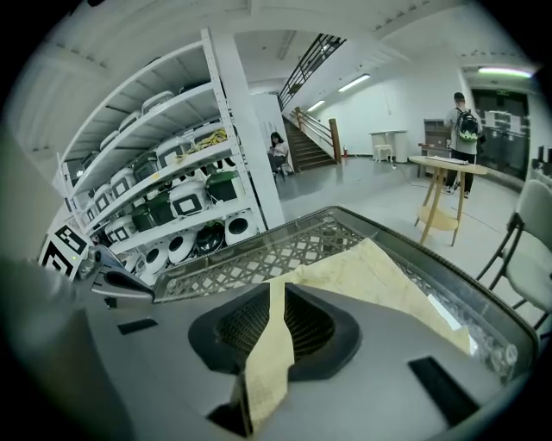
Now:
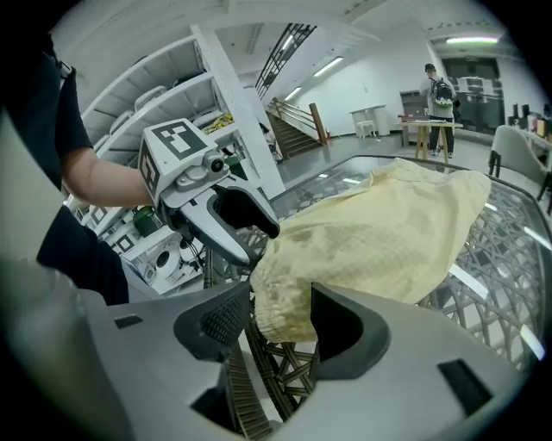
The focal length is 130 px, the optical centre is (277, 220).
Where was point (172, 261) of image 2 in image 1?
[160, 259]
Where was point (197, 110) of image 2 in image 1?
[205, 117]
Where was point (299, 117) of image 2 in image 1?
[318, 131]
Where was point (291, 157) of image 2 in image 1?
[302, 170]
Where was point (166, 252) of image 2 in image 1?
[156, 250]
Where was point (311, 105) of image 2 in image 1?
[331, 121]
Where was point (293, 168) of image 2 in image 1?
[302, 183]
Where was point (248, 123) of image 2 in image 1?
[251, 138]
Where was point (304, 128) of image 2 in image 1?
[321, 143]
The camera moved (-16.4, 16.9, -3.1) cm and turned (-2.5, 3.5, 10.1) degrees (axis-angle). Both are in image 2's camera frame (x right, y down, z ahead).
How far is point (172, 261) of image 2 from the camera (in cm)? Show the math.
Same point in image 1: (160, 259)
Lens distortion: too large to triangulate
Depth: about 97.3 cm
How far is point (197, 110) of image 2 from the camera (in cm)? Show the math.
Same point in image 1: (205, 117)
Lens distortion: too large to triangulate
Depth: about 91.8 cm
